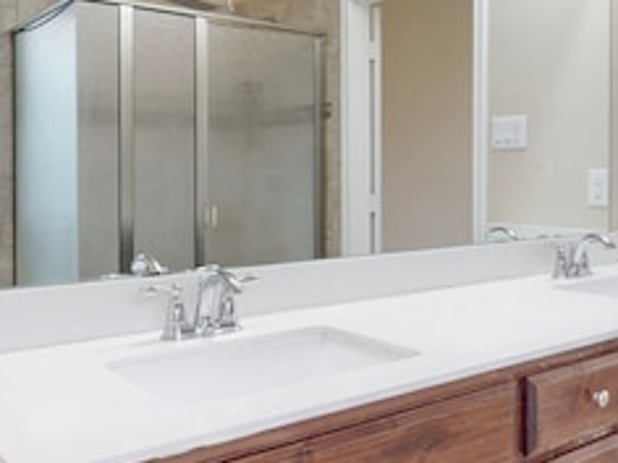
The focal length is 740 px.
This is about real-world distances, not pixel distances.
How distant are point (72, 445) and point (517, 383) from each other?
0.66 m

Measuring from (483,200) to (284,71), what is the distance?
0.69 m

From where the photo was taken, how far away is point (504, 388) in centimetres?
115

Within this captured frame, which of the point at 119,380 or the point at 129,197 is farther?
the point at 129,197

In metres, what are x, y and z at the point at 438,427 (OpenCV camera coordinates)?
(0.19, 0.28, 1.07)

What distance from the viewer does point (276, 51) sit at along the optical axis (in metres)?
1.61

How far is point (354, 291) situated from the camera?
5.51ft

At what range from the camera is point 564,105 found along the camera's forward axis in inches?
82.1

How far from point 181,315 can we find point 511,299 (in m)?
0.74

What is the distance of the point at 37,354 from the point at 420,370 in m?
0.62

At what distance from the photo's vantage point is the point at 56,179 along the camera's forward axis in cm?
139

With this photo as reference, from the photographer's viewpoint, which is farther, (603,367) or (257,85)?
(257,85)

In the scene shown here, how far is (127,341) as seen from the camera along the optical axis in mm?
1363

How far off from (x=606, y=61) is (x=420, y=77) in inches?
27.6

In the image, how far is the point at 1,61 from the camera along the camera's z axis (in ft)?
4.24

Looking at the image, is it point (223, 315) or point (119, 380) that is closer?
point (119, 380)

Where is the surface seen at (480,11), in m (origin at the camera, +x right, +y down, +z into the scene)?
(0.47, -0.60, 1.93)

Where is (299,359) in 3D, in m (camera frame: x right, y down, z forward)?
(0.00, 0.23, 1.39)

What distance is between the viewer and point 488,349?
117 centimetres

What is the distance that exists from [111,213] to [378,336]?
1.76 feet

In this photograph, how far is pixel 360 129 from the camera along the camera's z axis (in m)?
1.74
